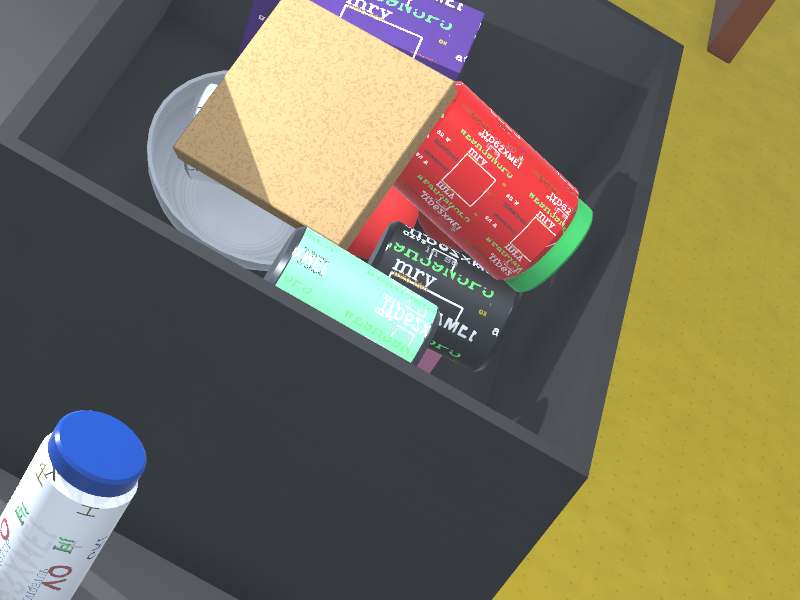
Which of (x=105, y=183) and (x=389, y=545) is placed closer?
(x=389, y=545)

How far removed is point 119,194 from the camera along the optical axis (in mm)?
1605

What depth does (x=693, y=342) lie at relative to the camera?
146.55 inches

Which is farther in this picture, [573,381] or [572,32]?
[572,32]

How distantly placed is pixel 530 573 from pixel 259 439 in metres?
1.811

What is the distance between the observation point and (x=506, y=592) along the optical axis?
117.93 inches

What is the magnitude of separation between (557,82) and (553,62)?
0.019 m

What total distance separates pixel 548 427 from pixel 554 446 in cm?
11.2

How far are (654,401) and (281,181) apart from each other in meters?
2.197

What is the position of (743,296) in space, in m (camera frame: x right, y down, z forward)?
(0.636, -0.006, 3.924)

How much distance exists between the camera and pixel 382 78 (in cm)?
142.2

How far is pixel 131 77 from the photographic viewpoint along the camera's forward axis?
1727 mm

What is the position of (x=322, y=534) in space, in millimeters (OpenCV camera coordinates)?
(-48, 146, 1317)

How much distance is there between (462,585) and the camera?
1.315 meters

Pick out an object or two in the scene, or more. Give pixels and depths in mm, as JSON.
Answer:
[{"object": "box", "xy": [315, 120], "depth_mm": 1417}]

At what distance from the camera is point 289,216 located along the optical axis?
1.396 meters

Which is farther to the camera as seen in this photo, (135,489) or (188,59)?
(188,59)

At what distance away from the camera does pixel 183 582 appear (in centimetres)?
134.8
